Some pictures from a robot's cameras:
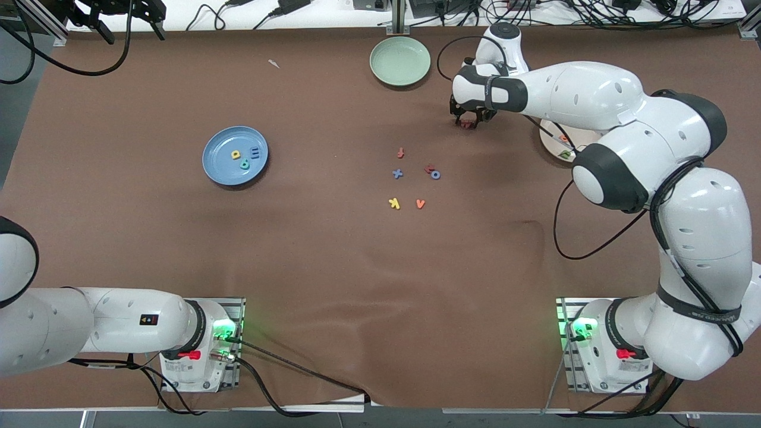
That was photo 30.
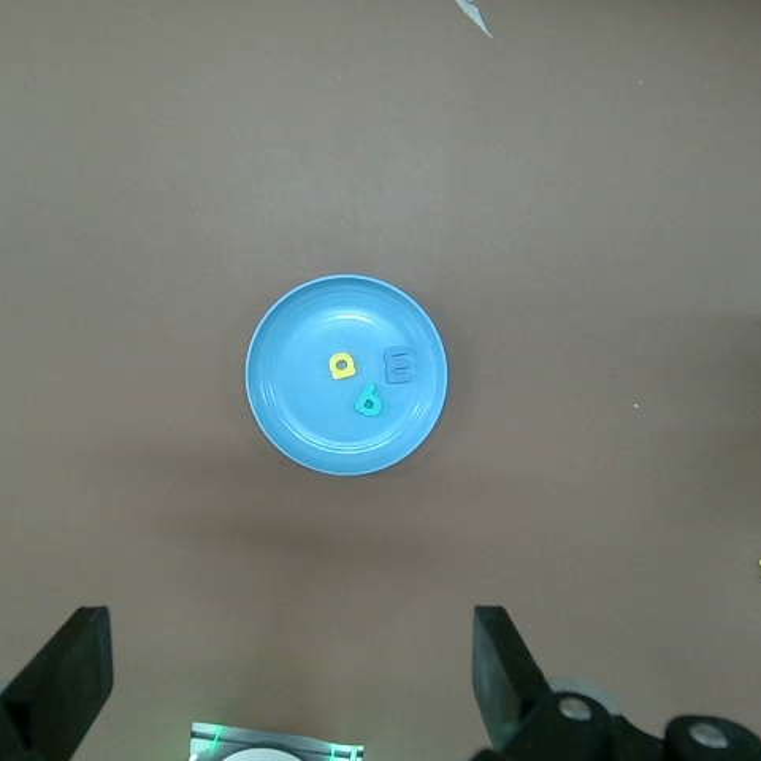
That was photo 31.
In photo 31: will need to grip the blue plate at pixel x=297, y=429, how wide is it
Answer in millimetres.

Side to side, the width of the blue plate at pixel x=297, y=429 is about 198 mm.

